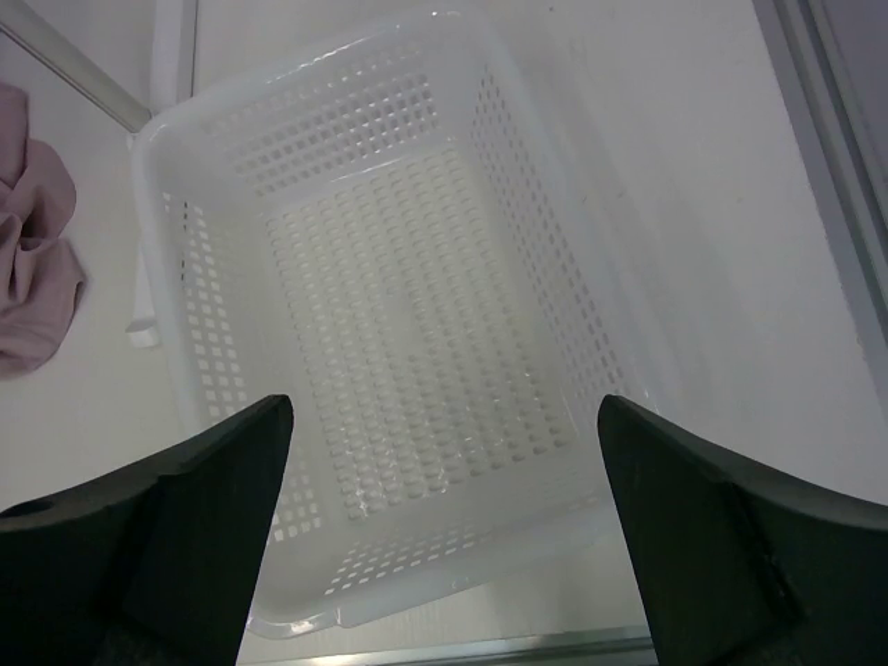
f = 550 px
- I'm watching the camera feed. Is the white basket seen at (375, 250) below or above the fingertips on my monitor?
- In the picture, the white basket seen at (375, 250) is above the fingertips.
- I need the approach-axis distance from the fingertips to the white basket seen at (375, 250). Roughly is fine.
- The remaining forward travel before the fingers are even with the white basket seen at (375, 250) is 26 cm.
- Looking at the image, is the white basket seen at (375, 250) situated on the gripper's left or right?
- Relative to my fingers, the white basket seen at (375, 250) is on my left.
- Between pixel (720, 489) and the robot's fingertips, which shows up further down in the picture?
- In the picture, pixel (720, 489) appears further down.
